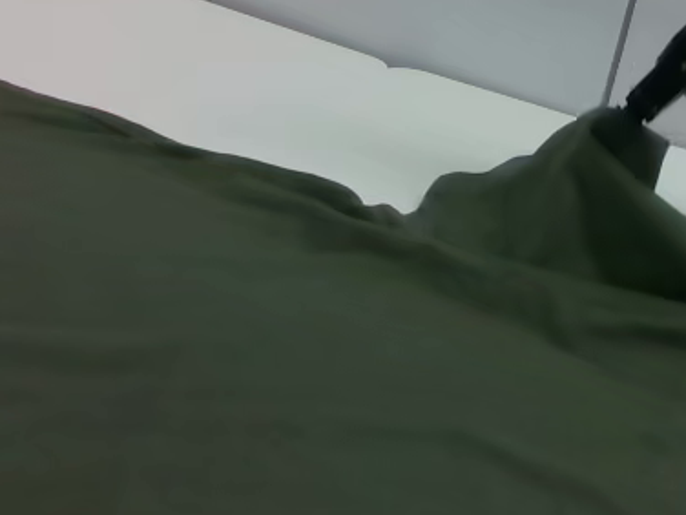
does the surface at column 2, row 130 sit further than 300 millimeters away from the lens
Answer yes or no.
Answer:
Yes
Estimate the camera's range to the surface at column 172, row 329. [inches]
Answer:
Approximately 19.0 inches.
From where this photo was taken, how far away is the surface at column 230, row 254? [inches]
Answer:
About 21.9 inches.
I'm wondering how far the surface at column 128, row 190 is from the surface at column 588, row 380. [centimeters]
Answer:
About 26.6 centimeters, straight-line.
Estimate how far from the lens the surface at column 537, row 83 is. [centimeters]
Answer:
Depth: 88.5 centimeters.
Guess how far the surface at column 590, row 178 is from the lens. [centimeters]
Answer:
The surface at column 590, row 178 sits about 58.1 centimeters away.
